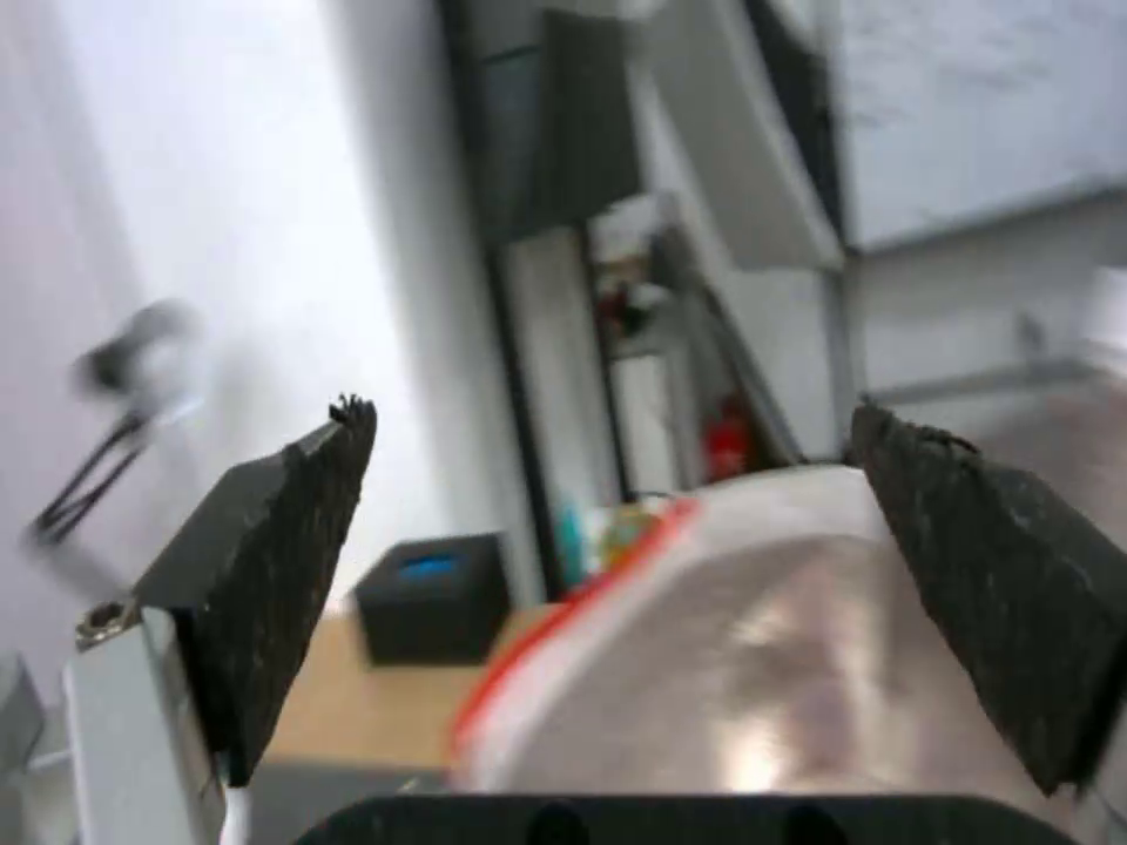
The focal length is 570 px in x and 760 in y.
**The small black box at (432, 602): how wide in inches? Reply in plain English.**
Close to 8 inches.

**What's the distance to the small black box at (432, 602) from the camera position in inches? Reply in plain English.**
The small black box at (432, 602) sits about 30 inches away.

